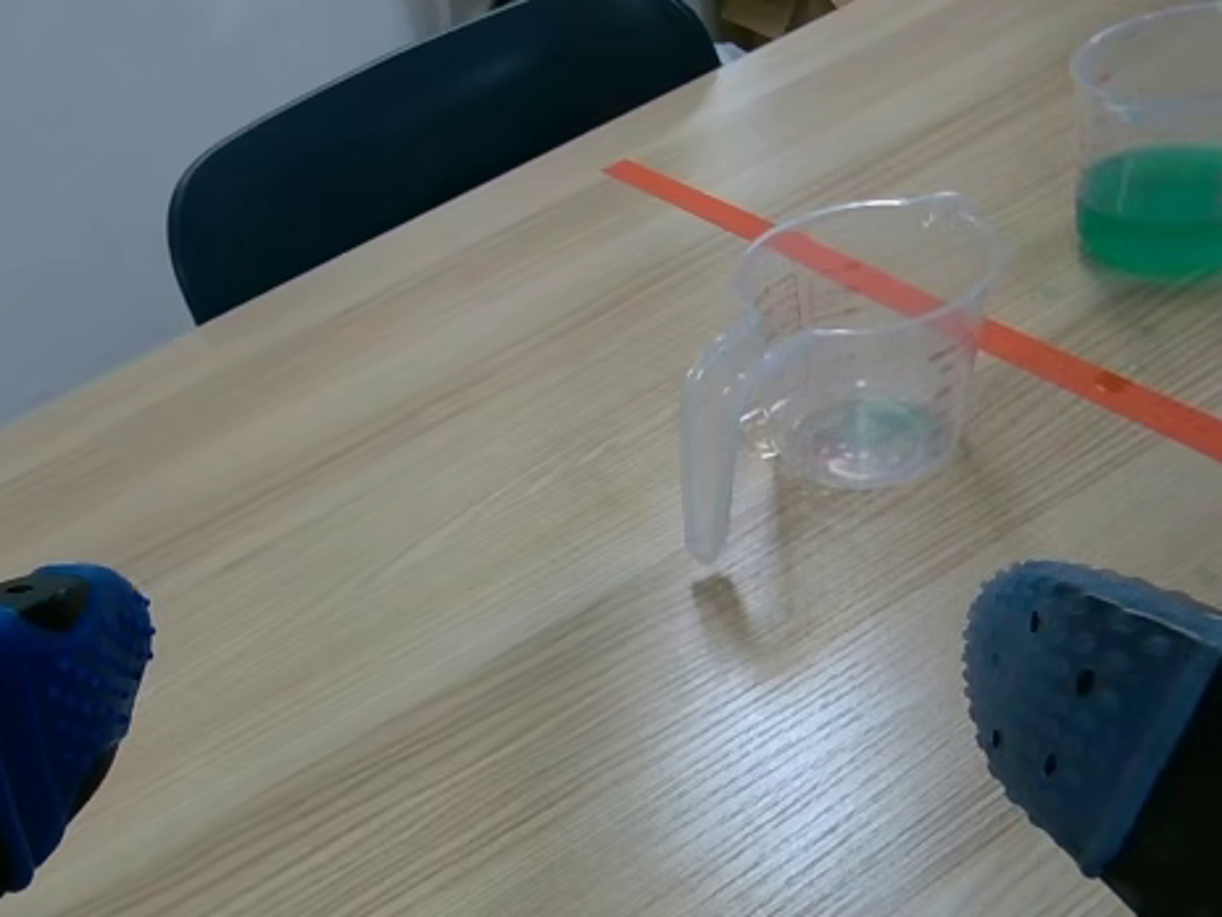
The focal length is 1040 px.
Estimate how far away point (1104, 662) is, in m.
0.09
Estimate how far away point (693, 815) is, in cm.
33.3
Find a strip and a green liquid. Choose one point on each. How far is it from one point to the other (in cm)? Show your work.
Strip: at (1062, 364), depth ≈ 43.1 cm
Green liquid: at (1173, 206), depth ≈ 43.0 cm
Difference across the image ≈ 8.1 cm
Depth difference = 43.1 - 43.0 = 0.1 cm
Total distance = sqrt(difference across the image^2 + depth difference^2) = sqrt(8.1^2 + 0.1^2) = 8.1 cm
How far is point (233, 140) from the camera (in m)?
0.70
